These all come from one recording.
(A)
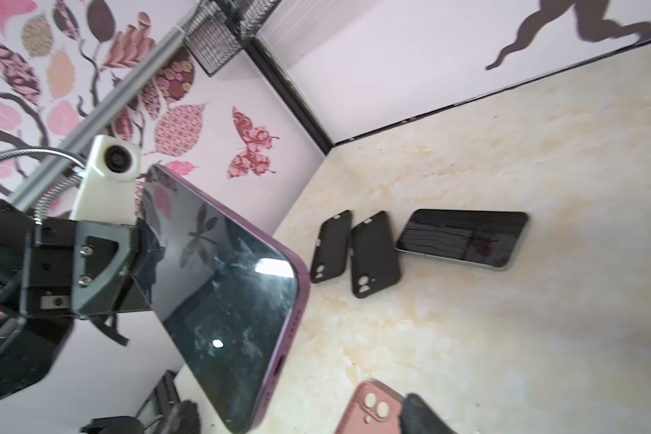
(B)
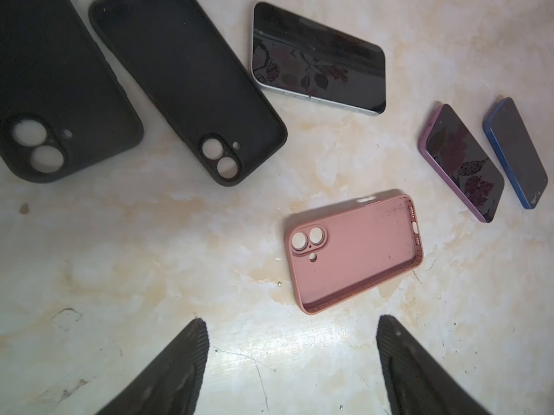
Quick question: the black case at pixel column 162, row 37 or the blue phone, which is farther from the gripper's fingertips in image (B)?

blue phone

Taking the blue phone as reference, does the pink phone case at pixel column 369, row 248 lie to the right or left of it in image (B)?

left

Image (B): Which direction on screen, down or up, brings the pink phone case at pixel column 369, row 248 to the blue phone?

up

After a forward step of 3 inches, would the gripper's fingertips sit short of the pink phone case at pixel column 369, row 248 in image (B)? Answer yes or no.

yes

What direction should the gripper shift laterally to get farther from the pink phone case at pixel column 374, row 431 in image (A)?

left

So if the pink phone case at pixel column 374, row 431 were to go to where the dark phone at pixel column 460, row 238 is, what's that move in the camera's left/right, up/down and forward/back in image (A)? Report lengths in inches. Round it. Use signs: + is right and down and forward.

[5, -7, 2]

